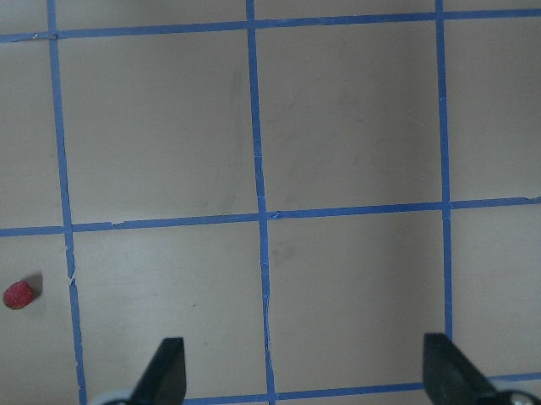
Find the distance between the spot at column 180, row 136 and the camera. [centimeters] Use a full sentence. The spot at column 180, row 136 sits 49.0 centimetres from the camera.
What's the z-distance of the spot at column 450, row 258 from the camera, in centimeters? Use a full sentence. The z-distance from the camera to the spot at column 450, row 258 is 51.2 centimetres.
So how far is the spot at column 76, row 30 from the spot at column 46, row 380, in centimeters? Use a full sentence. Measured point to point, the spot at column 76, row 30 and the spot at column 46, row 380 are 44.4 centimetres apart.
Please report the distance between the lens and the spot at column 46, row 380. [centimeters] Use a full sentence. The depth of the spot at column 46, row 380 is 50.4 centimetres.
In this picture, how far from the camera is the spot at column 142, row 112, in centimeters? Use a full sentence. Seen from the camera, the spot at column 142, row 112 lies at a depth of 48.7 centimetres.
Given 100 centimetres, is the spot at column 76, row 30 nearer the camera than that? Yes.
Report the depth value at the spot at column 158, row 74. [centimeters] Use a full sentence. From where the picture was taken, the spot at column 158, row 74 is about 48.4 centimetres away.
